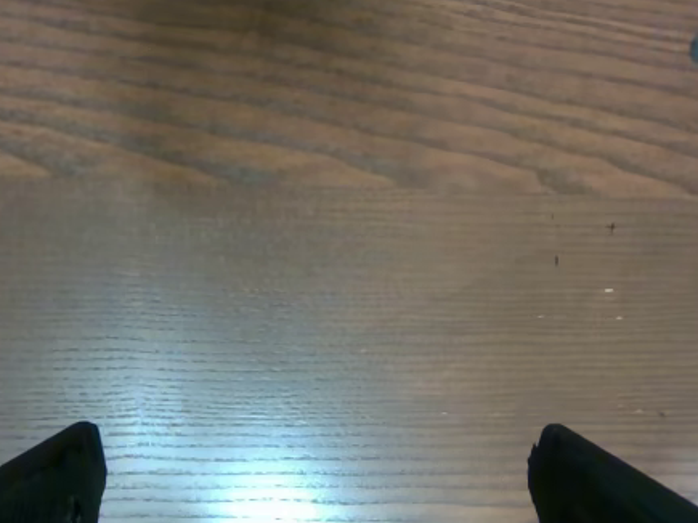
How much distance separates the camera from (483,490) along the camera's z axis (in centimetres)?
29.4

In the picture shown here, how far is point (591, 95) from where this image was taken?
28.8cm

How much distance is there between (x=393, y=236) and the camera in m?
0.27

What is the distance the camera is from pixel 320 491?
0.883ft

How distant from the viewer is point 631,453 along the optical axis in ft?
1.04

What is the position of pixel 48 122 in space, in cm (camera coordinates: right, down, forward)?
(-13.3, -6.2, 22.2)

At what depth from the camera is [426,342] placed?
0.28 meters

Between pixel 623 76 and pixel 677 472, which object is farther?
pixel 677 472

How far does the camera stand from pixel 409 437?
279 mm

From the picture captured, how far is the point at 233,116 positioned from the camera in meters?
0.24

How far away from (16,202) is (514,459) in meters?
0.29

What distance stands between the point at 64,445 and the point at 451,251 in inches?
8.70

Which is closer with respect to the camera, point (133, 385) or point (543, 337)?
point (133, 385)

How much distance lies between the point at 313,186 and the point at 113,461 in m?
0.16

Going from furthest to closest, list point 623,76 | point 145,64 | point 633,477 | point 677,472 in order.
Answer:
point 677,472
point 623,76
point 145,64
point 633,477

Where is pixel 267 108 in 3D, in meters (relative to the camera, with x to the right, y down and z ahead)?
(-0.039, -0.073, 0.246)

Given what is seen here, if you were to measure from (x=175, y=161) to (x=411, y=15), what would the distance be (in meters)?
0.14

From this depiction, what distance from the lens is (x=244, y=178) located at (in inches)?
9.68

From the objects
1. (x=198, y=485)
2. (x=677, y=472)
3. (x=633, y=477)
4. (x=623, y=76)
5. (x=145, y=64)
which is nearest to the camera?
(x=633, y=477)

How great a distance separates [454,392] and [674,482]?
161 millimetres

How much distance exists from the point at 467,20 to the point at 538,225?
4.42 inches

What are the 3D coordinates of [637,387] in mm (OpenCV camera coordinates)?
(168, 74, 313)

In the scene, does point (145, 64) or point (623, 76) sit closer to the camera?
point (145, 64)
